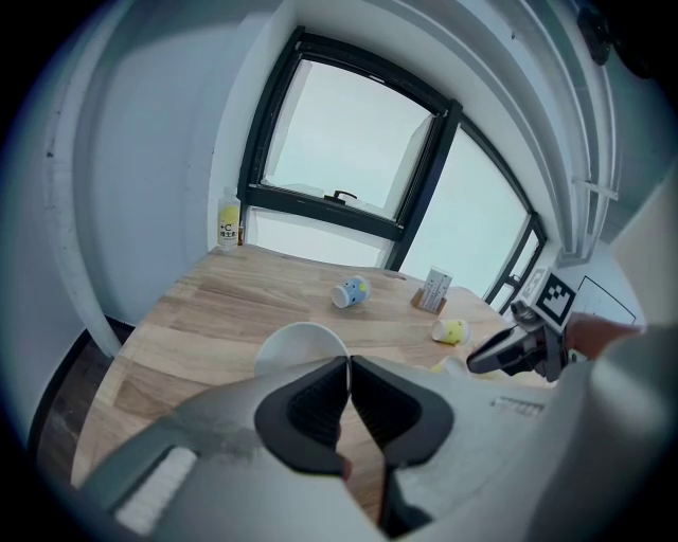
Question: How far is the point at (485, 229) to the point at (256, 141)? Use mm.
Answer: 1719 mm

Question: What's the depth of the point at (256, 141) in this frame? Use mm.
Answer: 528 mm

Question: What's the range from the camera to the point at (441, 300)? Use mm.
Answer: 487 mm

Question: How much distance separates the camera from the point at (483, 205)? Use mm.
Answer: 969 mm

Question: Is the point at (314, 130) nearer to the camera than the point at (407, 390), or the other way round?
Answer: the point at (407, 390)

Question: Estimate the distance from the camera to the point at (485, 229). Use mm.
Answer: 1089 mm

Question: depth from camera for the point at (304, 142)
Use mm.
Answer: 644 mm

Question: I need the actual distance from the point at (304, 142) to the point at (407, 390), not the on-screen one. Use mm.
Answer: 945 mm

